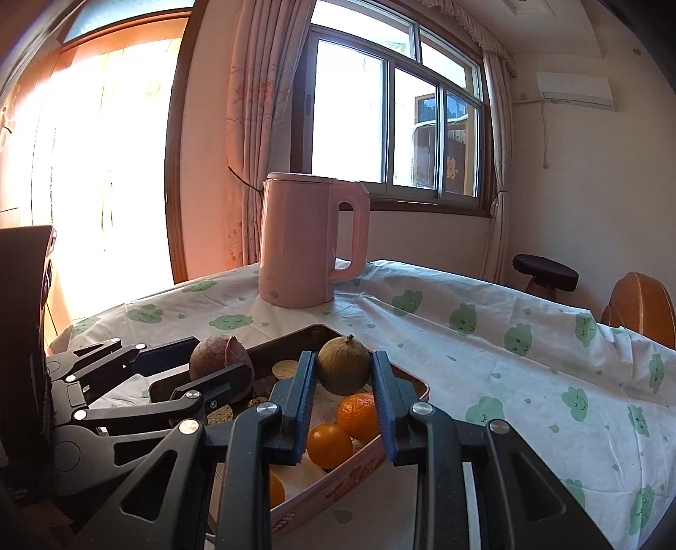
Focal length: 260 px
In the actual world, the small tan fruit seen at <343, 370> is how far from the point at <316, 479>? 11.6 centimetres
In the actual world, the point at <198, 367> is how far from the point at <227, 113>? 101.5 centimetres
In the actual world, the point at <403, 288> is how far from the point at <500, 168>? 208.7 centimetres
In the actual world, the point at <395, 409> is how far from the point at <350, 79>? 159.2 centimetres
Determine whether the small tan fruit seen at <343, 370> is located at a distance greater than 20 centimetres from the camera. No
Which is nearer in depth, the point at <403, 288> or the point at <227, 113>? The point at <403, 288>
